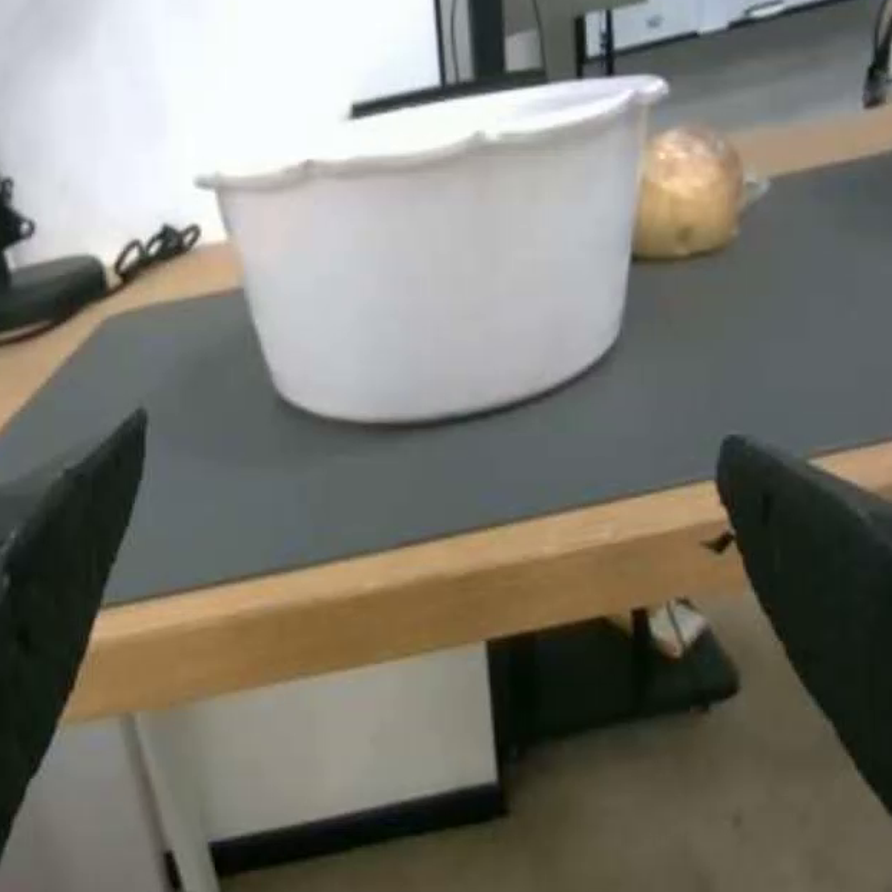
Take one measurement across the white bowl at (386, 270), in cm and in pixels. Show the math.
True size: about 18.4 cm
Edge pixels: (246, 299), (632, 222)
Apparent size = sqrt((632 - 246)^2 + (299 - 222)^2) = 394 px
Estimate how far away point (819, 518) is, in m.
0.095
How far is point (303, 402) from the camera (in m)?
0.343
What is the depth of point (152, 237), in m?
0.801
